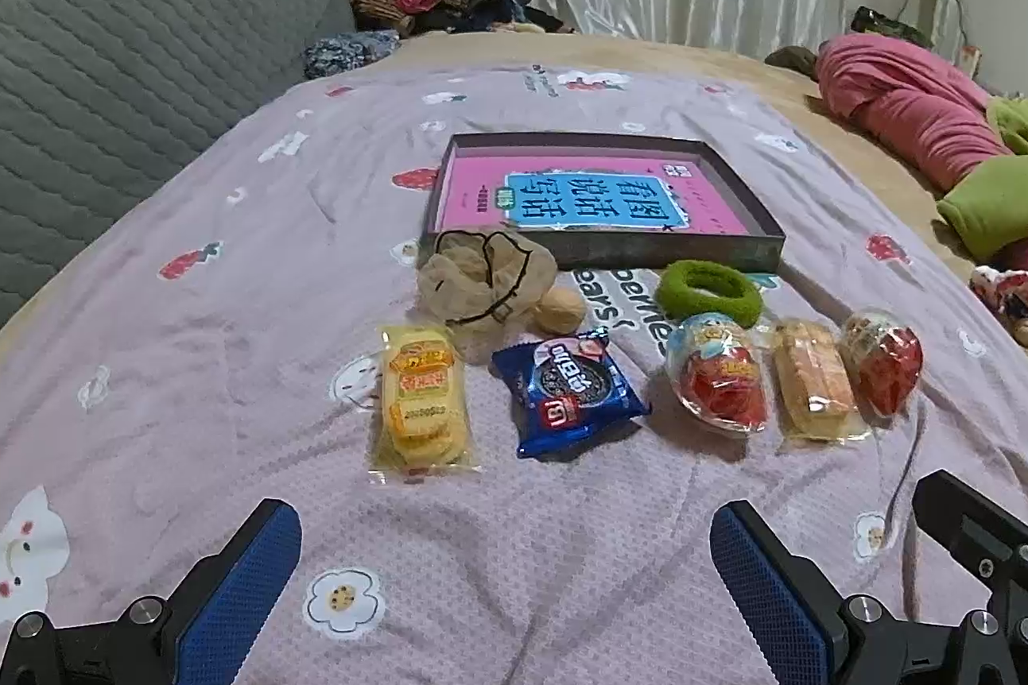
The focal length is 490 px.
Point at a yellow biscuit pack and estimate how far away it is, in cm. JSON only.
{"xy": [424, 404], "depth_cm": 24.5}
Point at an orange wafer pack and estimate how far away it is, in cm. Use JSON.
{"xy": [814, 380], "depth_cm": 24.3}
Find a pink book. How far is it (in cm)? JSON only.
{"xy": [590, 197], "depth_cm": 46.8}
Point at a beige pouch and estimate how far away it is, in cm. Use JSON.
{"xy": [484, 276], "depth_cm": 32.6}
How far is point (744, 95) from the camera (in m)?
0.813
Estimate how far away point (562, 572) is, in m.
0.198
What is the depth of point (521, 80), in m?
0.803
